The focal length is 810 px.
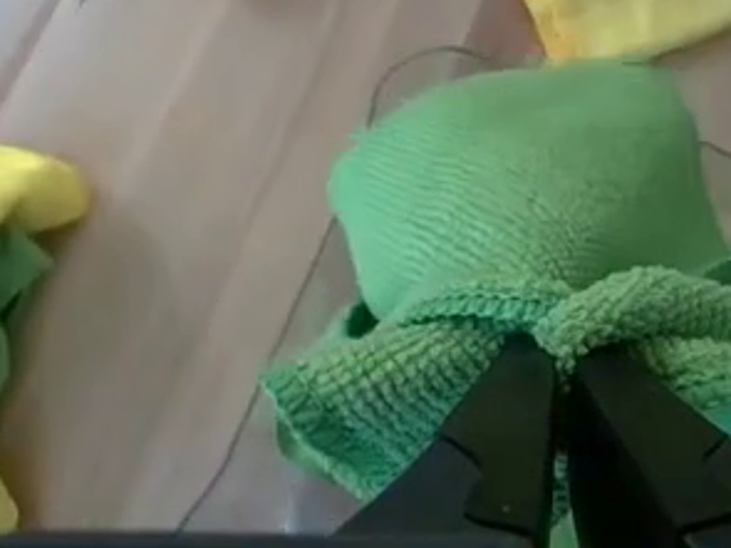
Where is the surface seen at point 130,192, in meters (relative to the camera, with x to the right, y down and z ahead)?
(-0.124, -0.045, 0.455)

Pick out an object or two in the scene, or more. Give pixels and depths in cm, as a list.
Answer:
- green towel (546,231): 12.0 cm

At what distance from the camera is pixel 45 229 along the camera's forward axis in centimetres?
45.8

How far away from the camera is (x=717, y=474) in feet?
0.21

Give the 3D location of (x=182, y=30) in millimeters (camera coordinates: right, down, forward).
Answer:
(-101, -137, 465)

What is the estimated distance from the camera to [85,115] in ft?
1.53

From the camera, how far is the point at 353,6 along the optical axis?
453 mm

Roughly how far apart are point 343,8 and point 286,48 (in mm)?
39

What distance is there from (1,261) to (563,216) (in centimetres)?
34.7

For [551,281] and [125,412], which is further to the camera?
[125,412]

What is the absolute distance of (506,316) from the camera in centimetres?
10.6

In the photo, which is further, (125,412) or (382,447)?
(125,412)

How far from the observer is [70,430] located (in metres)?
0.44

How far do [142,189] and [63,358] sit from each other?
96 millimetres

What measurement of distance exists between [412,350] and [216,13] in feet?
1.30

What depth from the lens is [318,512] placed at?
41.4cm

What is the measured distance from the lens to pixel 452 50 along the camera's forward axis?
44.0 centimetres

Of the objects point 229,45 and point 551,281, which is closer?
point 551,281
